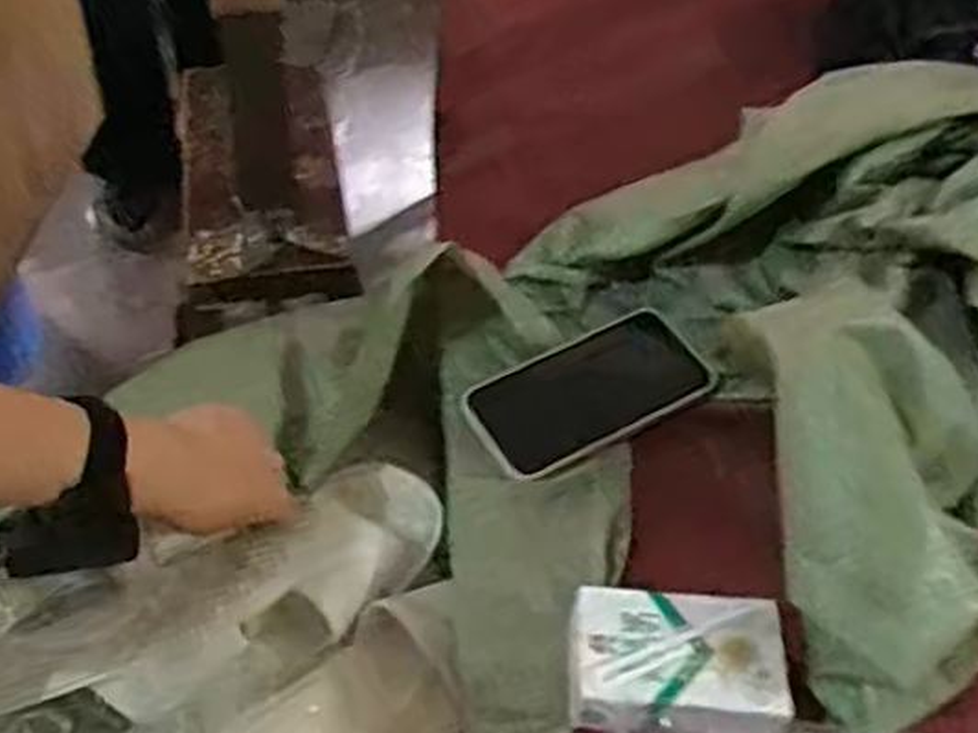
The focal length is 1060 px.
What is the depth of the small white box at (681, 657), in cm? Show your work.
Edges: (569, 659), (786, 659)
Actual size across the view ≈ 11.8 cm
Size in pixels = 786 - 569 = 217 px
Depth = focal length × actual size / size in pixels = 1060 × 11.8 / 217 = 57.6 cm
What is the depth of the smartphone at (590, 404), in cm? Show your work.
Edges: (485, 445), (686, 345)
Actual size across the view ≈ 15.4 cm
Size in pixels = √((686 - 485)² + (445 - 345)²) = 225 px
Depth = focal length × actual size / size in pixels = 1060 × 15.4 / 225 = 72.6 cm
